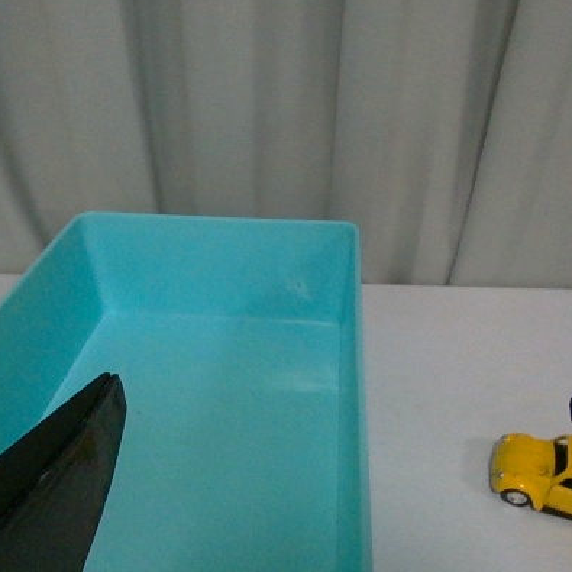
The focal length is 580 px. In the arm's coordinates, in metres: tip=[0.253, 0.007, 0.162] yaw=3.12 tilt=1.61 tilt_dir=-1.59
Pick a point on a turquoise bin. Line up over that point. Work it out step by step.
Turquoise bin: pixel (223, 319)
Where the gripper would land: below the image
Error right in the image ≈ -0.070 m
Error up in the image ≈ 0.364 m
Image right, in the arm's axes = (cos(yaw), sin(yaw)) = (cos(3.12), sin(3.12)) = (-1.000, 0.022)
Image up, in the arm's axes = (-sin(yaw), cos(yaw)) = (-0.022, -1.000)
Move = error right × image right + error up × image up = -0.070 × (-1.000, 0.022) + 0.364 × (-0.022, -1.000) = (0.062, -0.366) m
Goal = tip + move = (0.253, 0.007) + (0.062, -0.366) = (0.315, -0.359) m
Length of the move = √(0.062² + (-0.366)²) = 0.371 m
Lined up before the move (within 0.02 m)? 0.371 ≥ 0.02, so no
